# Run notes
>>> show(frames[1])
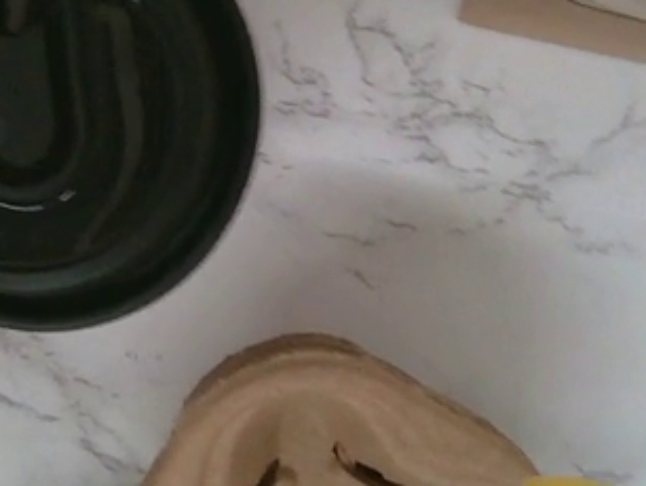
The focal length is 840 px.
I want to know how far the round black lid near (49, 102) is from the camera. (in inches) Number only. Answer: 5.8
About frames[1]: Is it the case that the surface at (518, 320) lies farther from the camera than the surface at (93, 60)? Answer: yep
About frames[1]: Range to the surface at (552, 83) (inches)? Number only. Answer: 10.9
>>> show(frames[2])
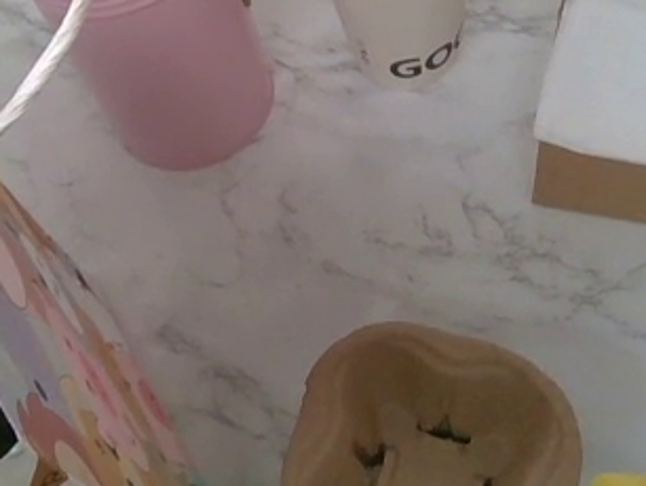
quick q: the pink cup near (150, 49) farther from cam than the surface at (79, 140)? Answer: nope
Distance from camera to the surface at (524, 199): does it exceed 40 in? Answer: nope
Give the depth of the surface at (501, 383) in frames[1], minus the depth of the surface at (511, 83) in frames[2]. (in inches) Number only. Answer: -8.6
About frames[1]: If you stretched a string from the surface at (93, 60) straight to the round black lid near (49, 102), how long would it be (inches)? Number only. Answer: 0.4
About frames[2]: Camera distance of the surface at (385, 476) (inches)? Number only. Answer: 14.5
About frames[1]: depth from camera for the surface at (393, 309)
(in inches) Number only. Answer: 11.0
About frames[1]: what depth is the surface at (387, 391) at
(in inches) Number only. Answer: 8.0
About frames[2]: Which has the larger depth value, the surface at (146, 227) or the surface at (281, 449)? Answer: surface at (146, 227)
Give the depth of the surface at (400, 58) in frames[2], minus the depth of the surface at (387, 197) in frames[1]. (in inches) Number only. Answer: 8.0
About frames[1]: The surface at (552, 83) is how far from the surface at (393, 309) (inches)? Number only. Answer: 3.5
